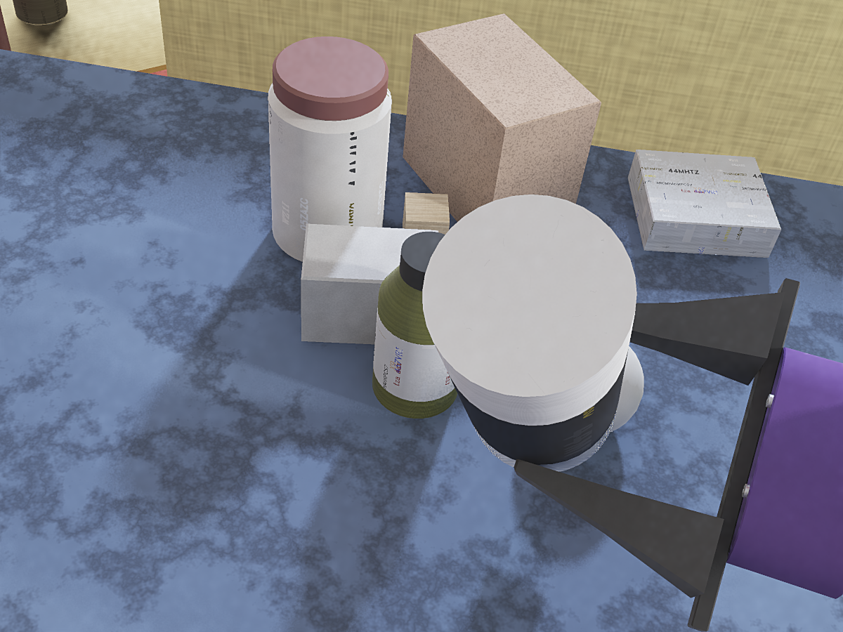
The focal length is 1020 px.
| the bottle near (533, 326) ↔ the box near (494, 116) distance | 324 millimetres. |
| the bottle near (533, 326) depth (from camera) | 282 millimetres. |
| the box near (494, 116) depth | 584 millimetres. |
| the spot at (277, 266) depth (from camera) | 625 millimetres. |
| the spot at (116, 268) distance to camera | 613 millimetres. |
